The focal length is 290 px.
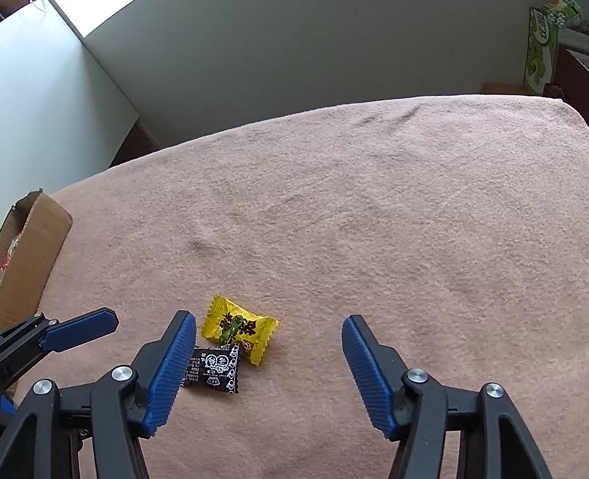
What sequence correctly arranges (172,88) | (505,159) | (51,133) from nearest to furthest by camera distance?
(505,159)
(51,133)
(172,88)

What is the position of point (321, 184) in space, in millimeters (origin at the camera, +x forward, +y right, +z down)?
(197, 19, -38)

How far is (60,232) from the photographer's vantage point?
0.273 metres

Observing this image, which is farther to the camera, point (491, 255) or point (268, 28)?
point (268, 28)

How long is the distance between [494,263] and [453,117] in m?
0.128

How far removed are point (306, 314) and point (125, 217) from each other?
211 mm

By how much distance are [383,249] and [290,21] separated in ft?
1.933

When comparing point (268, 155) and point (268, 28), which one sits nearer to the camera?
point (268, 155)

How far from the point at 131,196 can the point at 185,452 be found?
0.815ft

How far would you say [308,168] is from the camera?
0.209 metres

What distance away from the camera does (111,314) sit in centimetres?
15.8

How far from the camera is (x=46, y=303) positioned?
0.764 feet

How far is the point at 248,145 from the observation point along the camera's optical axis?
0.245 meters

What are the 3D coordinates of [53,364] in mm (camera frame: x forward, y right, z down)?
(184, -230, 123)

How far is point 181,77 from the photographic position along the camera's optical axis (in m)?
0.621

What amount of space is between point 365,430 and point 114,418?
112 mm

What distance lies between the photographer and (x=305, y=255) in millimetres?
174

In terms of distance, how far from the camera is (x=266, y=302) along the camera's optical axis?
166 millimetres

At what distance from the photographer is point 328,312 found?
0.498ft

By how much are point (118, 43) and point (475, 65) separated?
2.960 feet

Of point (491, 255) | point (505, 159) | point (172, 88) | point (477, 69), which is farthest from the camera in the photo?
point (172, 88)

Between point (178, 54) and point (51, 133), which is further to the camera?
point (178, 54)

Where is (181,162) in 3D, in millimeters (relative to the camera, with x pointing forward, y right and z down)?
(266, -112, -79)
